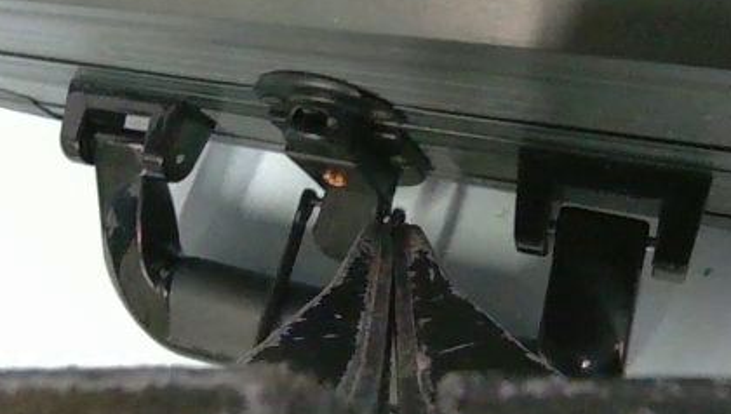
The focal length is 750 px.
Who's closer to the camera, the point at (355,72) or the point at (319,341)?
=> The point at (319,341).
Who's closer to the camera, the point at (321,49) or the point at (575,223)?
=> The point at (321,49).
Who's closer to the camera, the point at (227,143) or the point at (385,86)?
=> The point at (385,86).
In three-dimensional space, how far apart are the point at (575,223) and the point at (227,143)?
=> Approx. 109 mm.
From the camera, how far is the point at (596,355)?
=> Approx. 147 mm.
